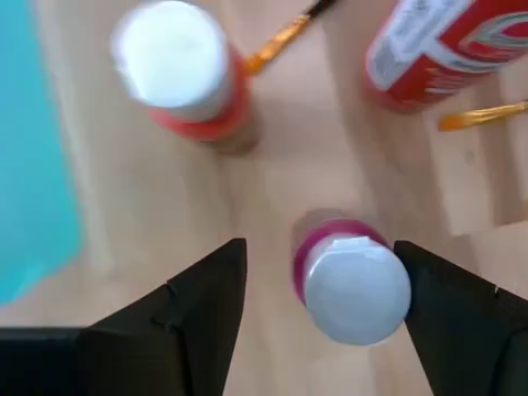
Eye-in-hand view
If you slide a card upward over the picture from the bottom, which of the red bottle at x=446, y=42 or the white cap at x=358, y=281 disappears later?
The red bottle

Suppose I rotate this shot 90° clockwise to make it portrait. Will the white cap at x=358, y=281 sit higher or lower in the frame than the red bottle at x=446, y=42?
Higher

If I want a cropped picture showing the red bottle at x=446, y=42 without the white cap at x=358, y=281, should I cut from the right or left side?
Left

